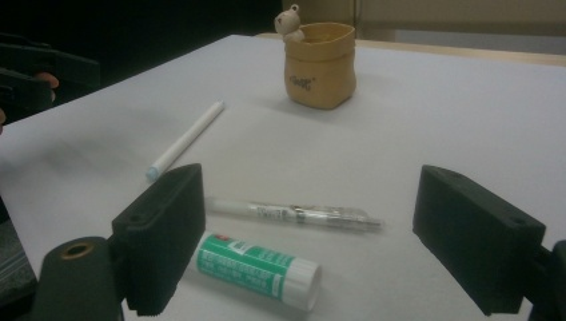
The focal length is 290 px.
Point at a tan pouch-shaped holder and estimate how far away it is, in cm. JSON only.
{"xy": [319, 56], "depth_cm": 29.7}
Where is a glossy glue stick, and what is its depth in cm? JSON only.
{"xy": [278, 274], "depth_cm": 15.4}
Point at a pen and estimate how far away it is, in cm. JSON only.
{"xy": [163, 162], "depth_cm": 28.3}
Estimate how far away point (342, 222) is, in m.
0.20
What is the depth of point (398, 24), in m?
1.60
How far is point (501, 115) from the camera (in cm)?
27.9
